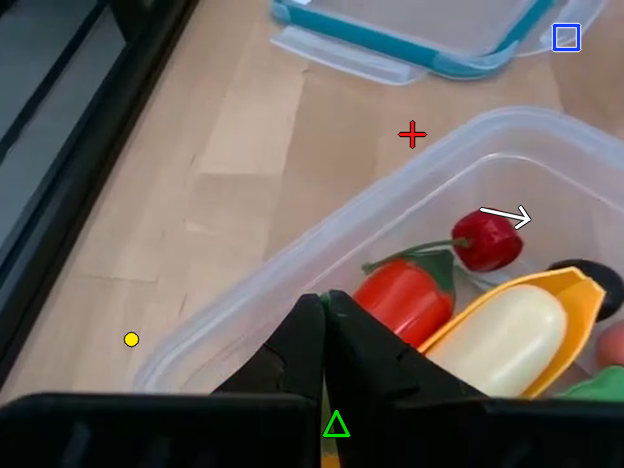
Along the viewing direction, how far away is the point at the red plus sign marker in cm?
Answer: 22.6 centimetres or so.
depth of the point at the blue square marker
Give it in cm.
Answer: The camera is 25.5 centimetres from the point at the blue square marker.
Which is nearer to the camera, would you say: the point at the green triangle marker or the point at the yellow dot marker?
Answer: Closer: the point at the green triangle marker
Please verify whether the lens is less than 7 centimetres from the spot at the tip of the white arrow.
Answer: Nope.
